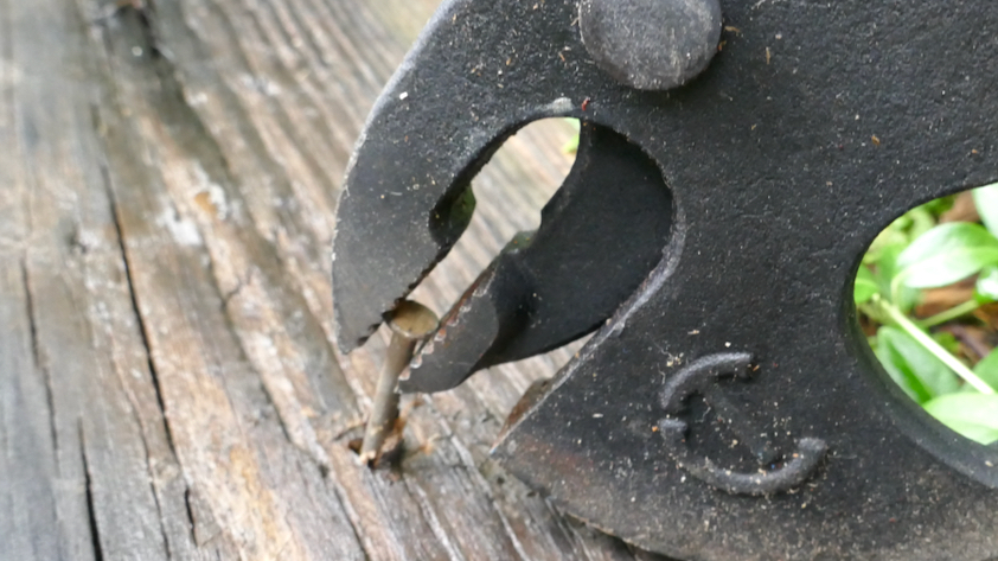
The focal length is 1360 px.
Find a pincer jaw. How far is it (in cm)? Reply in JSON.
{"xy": [407, 202], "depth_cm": 16.4}
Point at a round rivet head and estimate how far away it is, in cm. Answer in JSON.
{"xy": [651, 17], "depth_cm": 14.6}
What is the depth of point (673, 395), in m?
0.177
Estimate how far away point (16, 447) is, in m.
0.189
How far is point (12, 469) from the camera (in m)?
0.186
